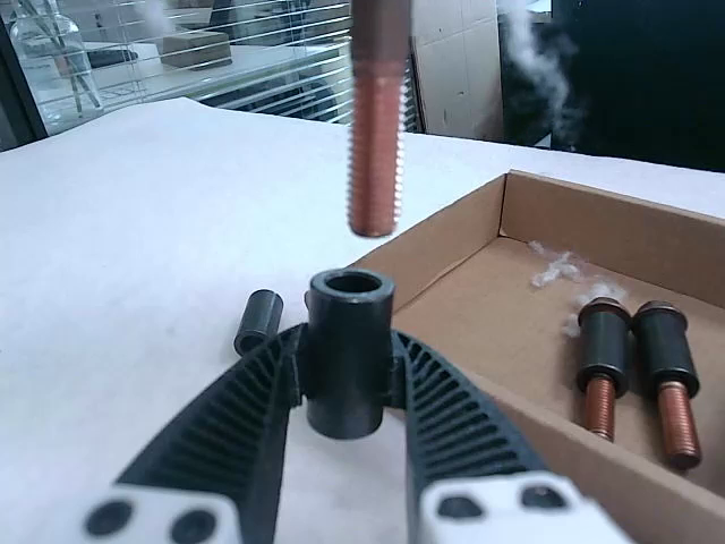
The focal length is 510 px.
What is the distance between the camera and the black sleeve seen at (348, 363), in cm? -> 11.5 centimeters
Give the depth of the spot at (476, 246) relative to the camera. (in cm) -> 29.7 centimeters
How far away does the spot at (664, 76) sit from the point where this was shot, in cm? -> 61.9 centimeters
